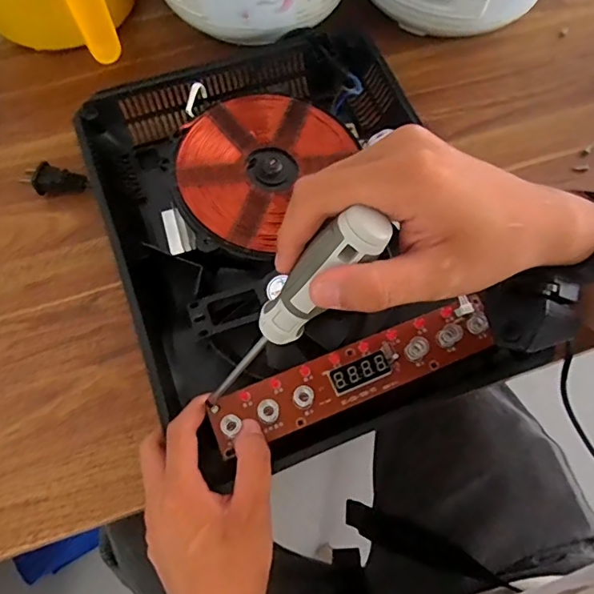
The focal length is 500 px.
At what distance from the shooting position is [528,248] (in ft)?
0.73

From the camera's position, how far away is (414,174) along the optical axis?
0.19 meters

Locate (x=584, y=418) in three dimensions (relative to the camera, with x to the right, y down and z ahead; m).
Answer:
(0.342, 0.144, 0.589)

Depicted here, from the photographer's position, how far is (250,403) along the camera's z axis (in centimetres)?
33.1

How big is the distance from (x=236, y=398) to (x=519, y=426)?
364 mm

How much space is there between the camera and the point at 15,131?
0.46 metres

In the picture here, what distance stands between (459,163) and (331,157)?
21.2 cm

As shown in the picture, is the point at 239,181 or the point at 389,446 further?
the point at 389,446

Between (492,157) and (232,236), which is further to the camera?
(492,157)

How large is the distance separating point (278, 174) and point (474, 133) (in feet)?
0.72

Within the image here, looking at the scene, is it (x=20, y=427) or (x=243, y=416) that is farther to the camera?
(x=20, y=427)

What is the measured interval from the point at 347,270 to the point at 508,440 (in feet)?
1.42

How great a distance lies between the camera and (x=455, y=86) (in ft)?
1.63

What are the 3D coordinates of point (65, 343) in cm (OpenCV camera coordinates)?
(-18.3, 3.6, 39.1)

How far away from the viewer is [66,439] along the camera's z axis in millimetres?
366

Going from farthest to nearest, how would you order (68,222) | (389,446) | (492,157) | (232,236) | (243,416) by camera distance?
(389,446)
(492,157)
(68,222)
(232,236)
(243,416)

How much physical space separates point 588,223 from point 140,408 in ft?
1.03

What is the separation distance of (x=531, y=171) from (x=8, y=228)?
0.47m

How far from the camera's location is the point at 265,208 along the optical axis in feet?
1.25

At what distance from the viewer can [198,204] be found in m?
0.38

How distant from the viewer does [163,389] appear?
13.07 inches

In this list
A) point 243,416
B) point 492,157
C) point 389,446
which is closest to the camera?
point 243,416

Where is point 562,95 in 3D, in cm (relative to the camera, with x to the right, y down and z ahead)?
(26.9, -20.4, 50.3)
